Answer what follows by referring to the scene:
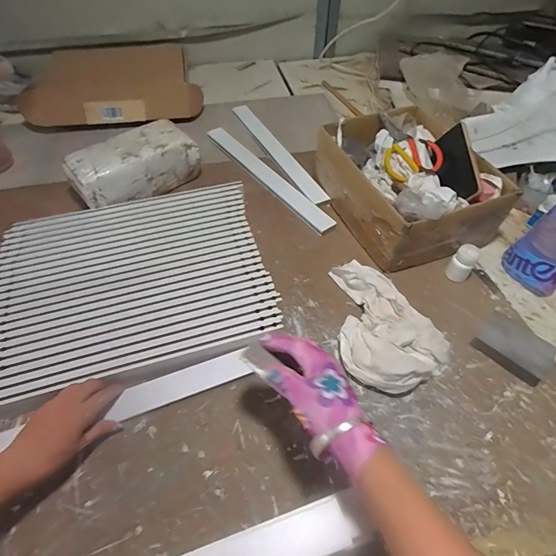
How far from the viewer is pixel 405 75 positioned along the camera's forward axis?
3.375ft

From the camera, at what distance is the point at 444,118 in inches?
37.07

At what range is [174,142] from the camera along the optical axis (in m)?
0.758

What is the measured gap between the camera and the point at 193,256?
64.9 cm

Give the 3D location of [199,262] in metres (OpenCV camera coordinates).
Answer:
(-0.136, -0.027, 0.639)

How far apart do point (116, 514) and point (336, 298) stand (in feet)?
1.429

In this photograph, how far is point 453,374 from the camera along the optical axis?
0.550m

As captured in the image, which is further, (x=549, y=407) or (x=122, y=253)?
(x=122, y=253)

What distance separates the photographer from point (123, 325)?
561 millimetres

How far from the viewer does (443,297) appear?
647 millimetres

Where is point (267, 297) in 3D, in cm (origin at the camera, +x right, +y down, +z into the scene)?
(-1.7, 3.1, 59.2)

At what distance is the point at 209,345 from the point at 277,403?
129 mm

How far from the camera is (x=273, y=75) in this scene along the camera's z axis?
3.735 ft

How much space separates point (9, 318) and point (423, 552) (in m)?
0.628

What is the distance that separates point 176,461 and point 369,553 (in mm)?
251

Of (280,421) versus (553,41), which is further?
(553,41)

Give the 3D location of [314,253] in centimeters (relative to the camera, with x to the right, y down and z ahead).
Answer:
(7.1, -4.8, 72.0)

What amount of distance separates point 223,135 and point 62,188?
1.381ft

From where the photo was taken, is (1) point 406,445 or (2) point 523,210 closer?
(1) point 406,445

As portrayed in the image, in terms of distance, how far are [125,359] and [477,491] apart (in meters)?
0.490

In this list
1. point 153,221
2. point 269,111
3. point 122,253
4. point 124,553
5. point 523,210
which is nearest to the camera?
point 124,553

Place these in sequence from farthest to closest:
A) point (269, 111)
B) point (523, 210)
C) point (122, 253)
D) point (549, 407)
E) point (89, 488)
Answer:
point (269, 111), point (523, 210), point (122, 253), point (549, 407), point (89, 488)

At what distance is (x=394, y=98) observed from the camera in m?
1.086
